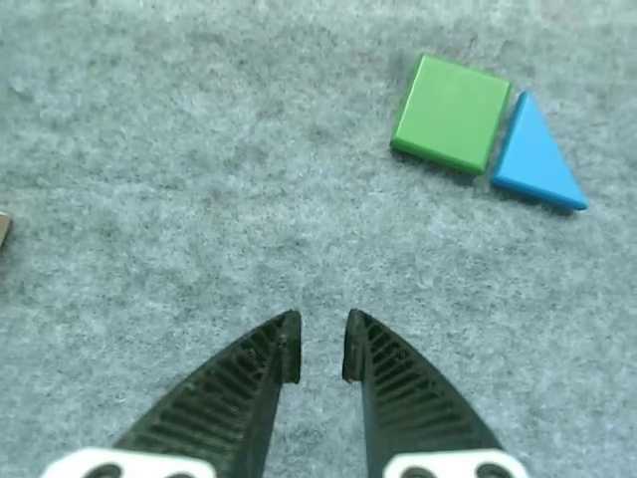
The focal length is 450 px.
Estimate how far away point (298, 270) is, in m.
0.17
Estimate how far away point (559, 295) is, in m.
0.16
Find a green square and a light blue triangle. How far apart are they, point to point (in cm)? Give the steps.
Green square: pixel (453, 113), depth ≈ 16.4 cm
Light blue triangle: pixel (532, 158), depth ≈ 16.6 cm
Gap across the image ≈ 3.4 cm
Depth gap = 16.6 − 16.4 = 0.2 cm
Total distance = √(gap across the image² + depth gap²) = √(3.4² + 0.2²) = 3.4 cm
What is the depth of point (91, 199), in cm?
17.0
